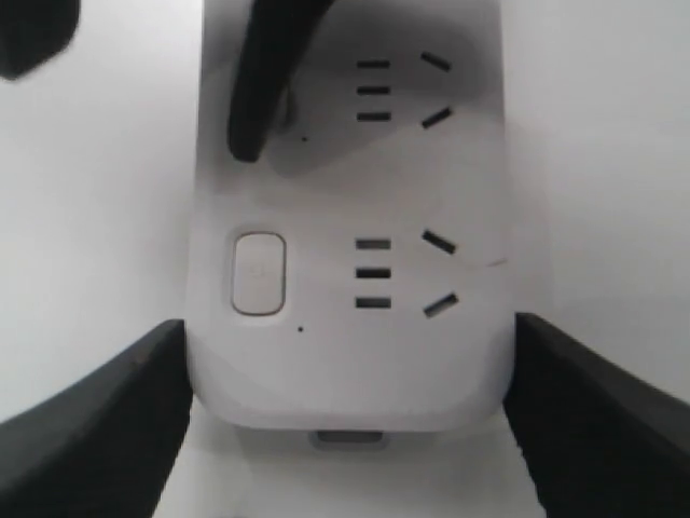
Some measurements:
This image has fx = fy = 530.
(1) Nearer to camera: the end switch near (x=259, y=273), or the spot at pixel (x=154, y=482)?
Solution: the spot at pixel (x=154, y=482)
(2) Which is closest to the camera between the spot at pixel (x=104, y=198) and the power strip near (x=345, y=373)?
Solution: the power strip near (x=345, y=373)
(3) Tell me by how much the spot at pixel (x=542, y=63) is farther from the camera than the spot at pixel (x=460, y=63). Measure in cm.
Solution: approx. 3.0 cm
